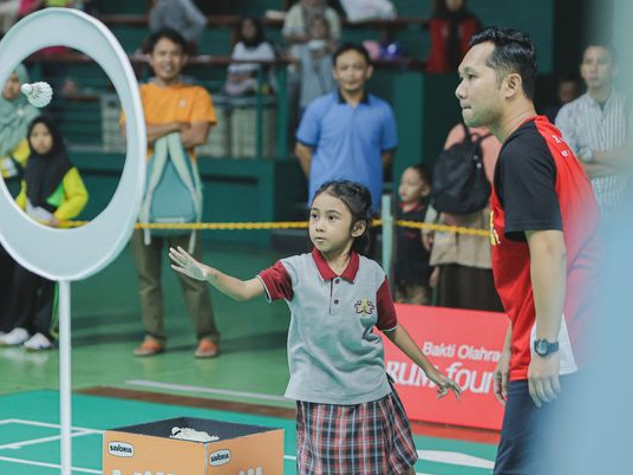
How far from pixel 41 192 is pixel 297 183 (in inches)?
324

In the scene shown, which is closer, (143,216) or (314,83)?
(143,216)

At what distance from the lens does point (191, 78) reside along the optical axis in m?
21.1

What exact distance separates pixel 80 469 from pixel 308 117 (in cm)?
391

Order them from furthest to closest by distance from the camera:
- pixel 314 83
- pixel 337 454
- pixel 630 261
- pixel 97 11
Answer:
1. pixel 97 11
2. pixel 314 83
3. pixel 337 454
4. pixel 630 261

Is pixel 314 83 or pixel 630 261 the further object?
pixel 314 83

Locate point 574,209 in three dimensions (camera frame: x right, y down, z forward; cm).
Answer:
(81, -9, 441)

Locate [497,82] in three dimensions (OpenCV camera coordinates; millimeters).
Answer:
(585, -501, 4542)

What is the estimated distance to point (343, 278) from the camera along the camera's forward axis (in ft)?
18.3

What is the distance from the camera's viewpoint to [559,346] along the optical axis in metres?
4.25

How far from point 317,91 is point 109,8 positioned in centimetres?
697

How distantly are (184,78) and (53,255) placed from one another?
16.3m

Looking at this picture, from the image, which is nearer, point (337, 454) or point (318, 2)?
point (337, 454)

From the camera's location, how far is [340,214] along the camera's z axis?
5580 millimetres

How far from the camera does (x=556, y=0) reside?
15713 mm

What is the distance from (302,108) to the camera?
19128mm

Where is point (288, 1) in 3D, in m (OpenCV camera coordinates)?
(-0.43, -3.68, 21.96)

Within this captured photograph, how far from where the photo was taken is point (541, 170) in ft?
14.1

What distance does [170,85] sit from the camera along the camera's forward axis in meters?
11.2

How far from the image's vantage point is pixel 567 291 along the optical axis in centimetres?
442

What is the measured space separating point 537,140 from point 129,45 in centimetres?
1935

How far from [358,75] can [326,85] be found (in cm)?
847

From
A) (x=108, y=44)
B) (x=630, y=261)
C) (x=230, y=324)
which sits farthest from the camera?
(x=230, y=324)
